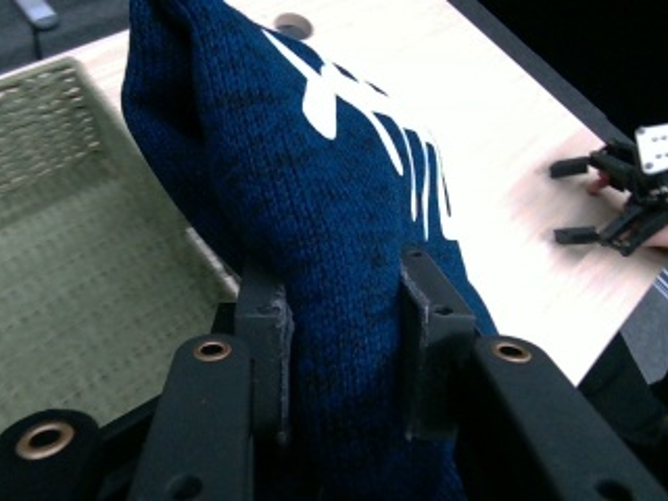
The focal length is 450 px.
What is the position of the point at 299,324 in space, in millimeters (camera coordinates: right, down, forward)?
(-7, 14, 86)

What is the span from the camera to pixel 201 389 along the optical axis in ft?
0.20

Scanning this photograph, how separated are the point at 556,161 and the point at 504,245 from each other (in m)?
0.14

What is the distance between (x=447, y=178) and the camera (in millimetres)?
538

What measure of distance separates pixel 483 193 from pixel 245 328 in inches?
20.06

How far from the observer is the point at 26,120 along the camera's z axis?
1.091ft

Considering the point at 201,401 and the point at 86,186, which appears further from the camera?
the point at 86,186

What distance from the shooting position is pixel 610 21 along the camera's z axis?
0.75 m

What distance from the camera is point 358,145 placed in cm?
11.6

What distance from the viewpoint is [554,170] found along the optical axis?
57.4 centimetres

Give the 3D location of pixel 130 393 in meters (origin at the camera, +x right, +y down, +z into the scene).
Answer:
(-0.160, 0.112, 0.342)

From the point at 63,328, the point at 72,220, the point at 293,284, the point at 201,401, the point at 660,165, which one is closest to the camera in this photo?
the point at 201,401

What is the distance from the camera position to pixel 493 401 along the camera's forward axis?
2.67 inches

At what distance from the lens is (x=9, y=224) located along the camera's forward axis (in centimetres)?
36.6

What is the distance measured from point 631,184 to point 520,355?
1.760 feet

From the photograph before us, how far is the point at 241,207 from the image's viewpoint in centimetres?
9.0

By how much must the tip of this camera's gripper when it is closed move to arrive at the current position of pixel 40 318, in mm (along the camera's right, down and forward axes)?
(-236, 47, 231)

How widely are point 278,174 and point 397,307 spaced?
0.04 meters

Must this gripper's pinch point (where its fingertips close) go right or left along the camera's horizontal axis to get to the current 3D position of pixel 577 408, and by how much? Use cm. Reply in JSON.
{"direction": "right", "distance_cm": 3.3}

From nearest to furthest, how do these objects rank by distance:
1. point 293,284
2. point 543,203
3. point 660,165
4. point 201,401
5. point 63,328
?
point 201,401, point 293,284, point 63,328, point 660,165, point 543,203

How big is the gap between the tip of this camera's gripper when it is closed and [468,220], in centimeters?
43.5

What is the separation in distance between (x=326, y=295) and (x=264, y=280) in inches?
0.52

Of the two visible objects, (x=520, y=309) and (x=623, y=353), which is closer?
(x=520, y=309)

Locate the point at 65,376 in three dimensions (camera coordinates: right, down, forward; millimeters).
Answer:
(-208, 98, 333)

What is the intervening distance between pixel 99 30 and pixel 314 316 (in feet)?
4.86

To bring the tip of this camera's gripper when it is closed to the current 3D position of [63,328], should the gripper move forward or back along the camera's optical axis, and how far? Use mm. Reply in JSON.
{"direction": "forward", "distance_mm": 232}

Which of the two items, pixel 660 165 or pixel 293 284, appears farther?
pixel 660 165
